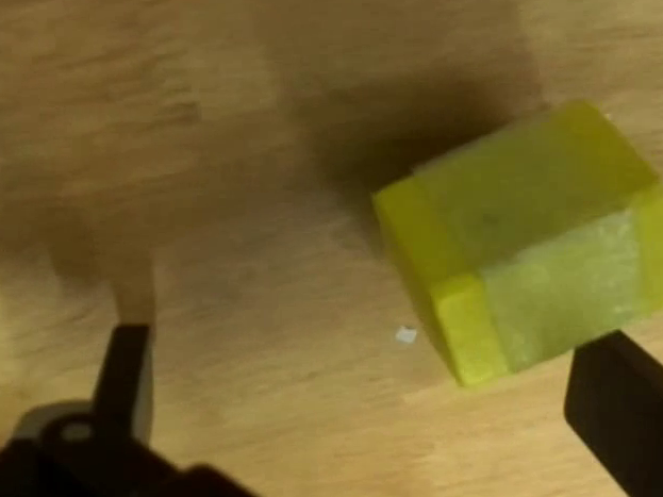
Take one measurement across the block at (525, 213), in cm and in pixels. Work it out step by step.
Actual size ≈ 3.9 cm
Edges: (490, 134), (584, 343)
Size in pixels = √((584 − 490)² + (343 − 134)²) = 229 px
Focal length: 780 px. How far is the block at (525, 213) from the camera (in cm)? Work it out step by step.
Depth = focal length × actual size / size in pixels = 780 × 3.9 / 229 = 13.3 cm
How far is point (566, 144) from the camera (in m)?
0.130
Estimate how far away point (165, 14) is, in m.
0.140
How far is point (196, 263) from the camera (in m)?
0.166
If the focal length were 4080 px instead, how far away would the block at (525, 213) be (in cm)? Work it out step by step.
Depth = focal length × actual size / size in pixels = 4080 × 3.9 / 229 = 69.5 cm
